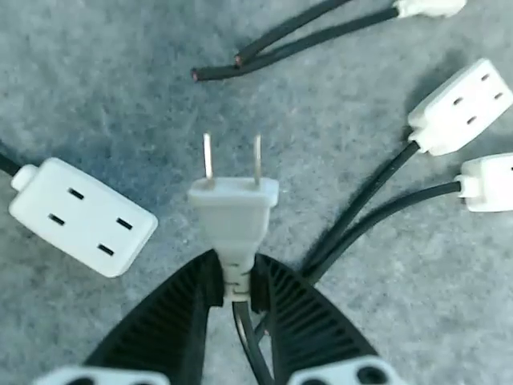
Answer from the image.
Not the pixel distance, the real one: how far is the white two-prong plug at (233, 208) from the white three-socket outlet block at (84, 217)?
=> Approximately 74mm
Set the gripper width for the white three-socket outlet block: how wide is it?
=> Approximately 30mm
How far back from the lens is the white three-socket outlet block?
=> Approximately 144mm
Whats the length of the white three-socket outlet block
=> Approximately 57mm
